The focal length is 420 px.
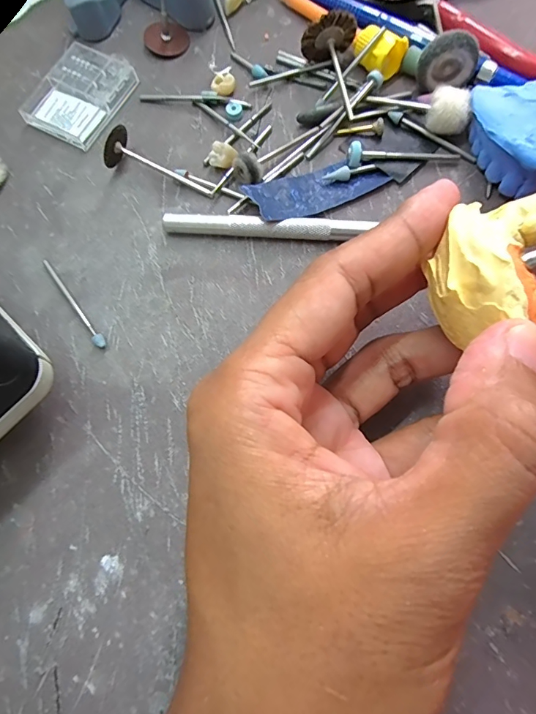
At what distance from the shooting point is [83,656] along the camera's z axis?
0.13 m

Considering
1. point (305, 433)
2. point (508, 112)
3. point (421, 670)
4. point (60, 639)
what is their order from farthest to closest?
point (508, 112) → point (60, 639) → point (305, 433) → point (421, 670)

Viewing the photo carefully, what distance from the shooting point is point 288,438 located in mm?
93

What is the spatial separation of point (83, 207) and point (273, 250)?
0.08 m

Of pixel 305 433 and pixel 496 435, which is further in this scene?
pixel 305 433

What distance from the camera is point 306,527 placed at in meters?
0.08

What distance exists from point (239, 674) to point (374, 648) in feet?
0.09

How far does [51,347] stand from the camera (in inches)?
6.40

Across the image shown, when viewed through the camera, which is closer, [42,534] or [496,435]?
[496,435]

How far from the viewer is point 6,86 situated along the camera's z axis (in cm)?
19.7

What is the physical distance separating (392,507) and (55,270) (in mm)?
157

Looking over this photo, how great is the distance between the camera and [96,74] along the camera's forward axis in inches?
7.46

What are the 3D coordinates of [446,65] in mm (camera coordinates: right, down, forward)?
(75, -123, 178)

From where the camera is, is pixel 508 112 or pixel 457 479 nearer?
pixel 457 479

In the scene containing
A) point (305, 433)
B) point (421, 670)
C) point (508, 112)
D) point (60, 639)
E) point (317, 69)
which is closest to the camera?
point (421, 670)

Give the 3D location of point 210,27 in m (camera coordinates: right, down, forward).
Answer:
(-0.028, -0.159, 0.203)

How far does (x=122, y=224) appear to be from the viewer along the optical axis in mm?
176

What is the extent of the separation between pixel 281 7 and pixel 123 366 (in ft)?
0.62

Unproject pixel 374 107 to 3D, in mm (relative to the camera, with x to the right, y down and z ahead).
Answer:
(47, -110, 185)

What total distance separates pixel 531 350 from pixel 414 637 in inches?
2.33

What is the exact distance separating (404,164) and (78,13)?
16.2 cm

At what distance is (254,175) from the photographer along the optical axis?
0.17 meters

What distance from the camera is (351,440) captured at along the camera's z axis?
127 millimetres
